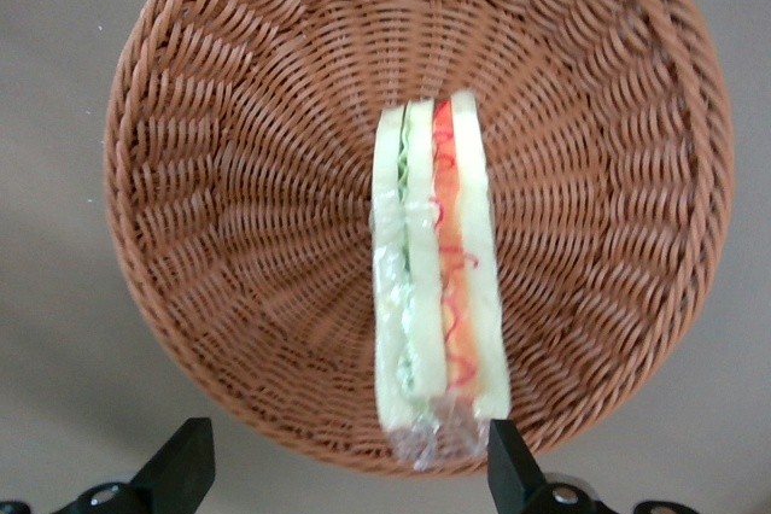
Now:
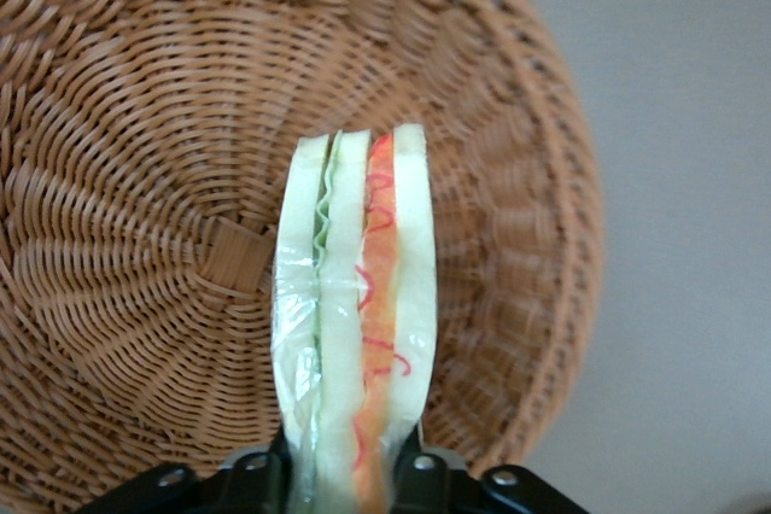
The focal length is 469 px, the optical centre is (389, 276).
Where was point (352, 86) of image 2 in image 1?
[496, 55]
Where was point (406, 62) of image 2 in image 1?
[541, 30]
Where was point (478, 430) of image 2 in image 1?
[613, 345]
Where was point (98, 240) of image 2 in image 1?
[286, 203]
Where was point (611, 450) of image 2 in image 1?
[730, 373]
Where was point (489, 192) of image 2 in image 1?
[615, 136]
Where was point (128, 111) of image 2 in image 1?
[311, 95]
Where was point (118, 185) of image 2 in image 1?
[303, 156]
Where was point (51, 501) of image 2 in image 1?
[262, 410]
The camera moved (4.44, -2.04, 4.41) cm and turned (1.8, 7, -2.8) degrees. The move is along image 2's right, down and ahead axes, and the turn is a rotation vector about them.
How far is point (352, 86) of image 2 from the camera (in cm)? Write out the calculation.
In image 1: (496, 55)
Lens distortion: small
With the camera's turn undone = (496, 55) rotated by (-1.8, -7, 2.8) degrees = (446, 81)
Shift in x = 446 - 352 = 94 px
Pixels from centre = 446 - 389 = 57 px
Depth = (focal length · move right - pixels from centre · move ahead) / shift = (469 · 4.44 - 57 · 4.41) / 94 = (2082.36 - 251.37) / 94 = 1830.99 / 94 = 19.5 cm
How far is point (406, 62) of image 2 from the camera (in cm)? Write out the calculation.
In image 1: (541, 30)
Lens distortion: small
With the camera's turn undone = (541, 30) rotated by (-1.8, -7, 2.8) degrees = (489, 62)
Shift in x = 489 - 406 = 83 px
Pixels from centre = 489 - 389 = 100 px
Depth = (focal length · move right - pixels from centre · move ahead) / shift = (469 · 4.44 - 100 · 4.41) / 83 = (2082.36 - 441) / 83 = 1641.36 / 83 = 19.8 cm
